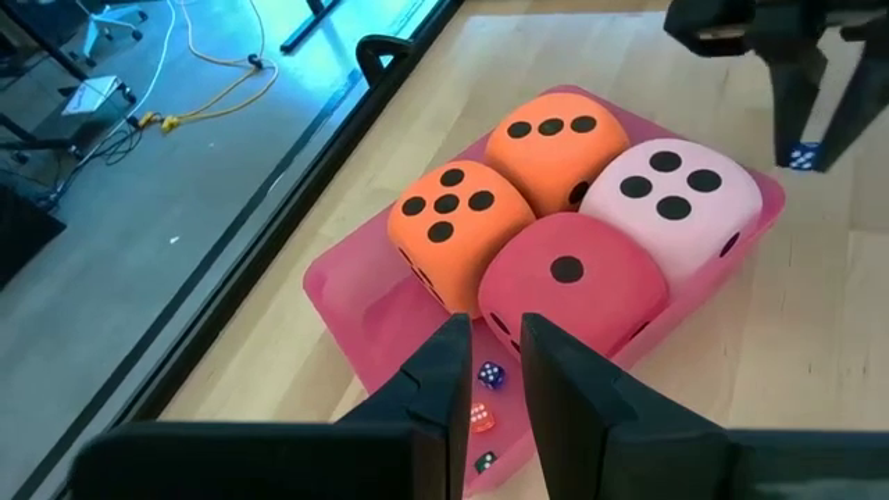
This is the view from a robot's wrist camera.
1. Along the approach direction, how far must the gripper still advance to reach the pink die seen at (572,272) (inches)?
Approximately 5.3 in.
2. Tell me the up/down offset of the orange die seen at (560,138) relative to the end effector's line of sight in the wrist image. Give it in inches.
Moving 1.0 in up aligns it.
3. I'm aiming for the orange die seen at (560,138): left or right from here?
I'm going with right.
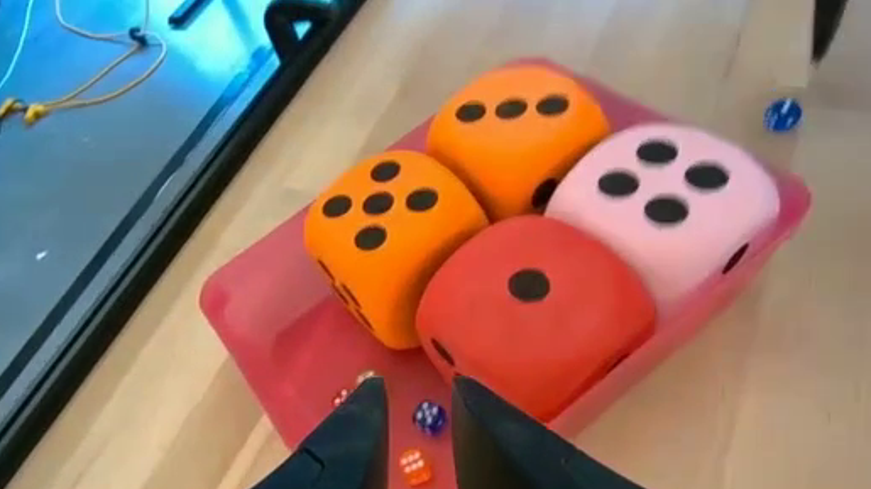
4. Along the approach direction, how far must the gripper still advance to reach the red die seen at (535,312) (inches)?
Approximately 4.5 in.
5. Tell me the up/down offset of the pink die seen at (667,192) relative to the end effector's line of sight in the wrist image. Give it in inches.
Moving 0.8 in up aligns it.
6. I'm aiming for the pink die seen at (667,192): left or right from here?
I'm going with right.
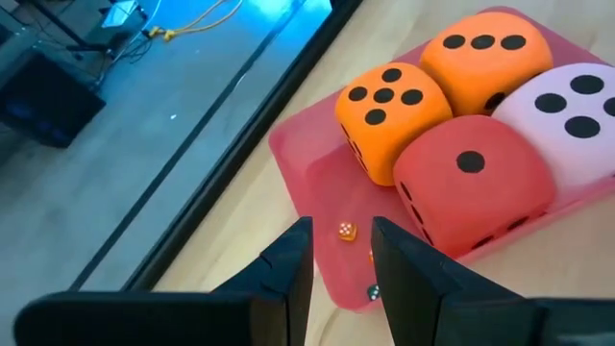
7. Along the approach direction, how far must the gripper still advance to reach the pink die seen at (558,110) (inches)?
Approximately 4.6 in.
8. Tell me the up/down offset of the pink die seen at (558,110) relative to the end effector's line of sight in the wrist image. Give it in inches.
Moving 1.0 in up aligns it.
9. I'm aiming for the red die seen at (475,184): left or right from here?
I'm going with right.
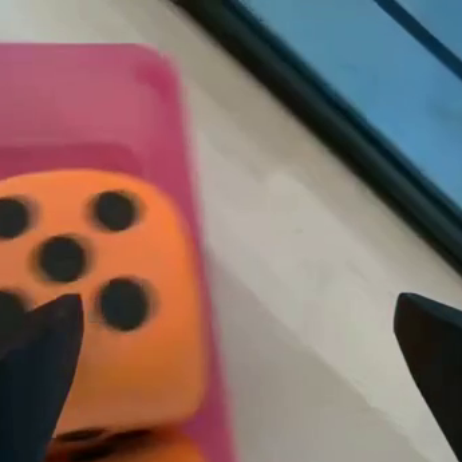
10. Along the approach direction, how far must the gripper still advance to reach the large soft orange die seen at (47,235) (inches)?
Approximately 1.1 in.
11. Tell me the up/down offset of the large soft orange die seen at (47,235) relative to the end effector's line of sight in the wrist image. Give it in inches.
Moving 0.4 in up aligns it.
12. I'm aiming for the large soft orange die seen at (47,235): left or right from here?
I'm going with left.
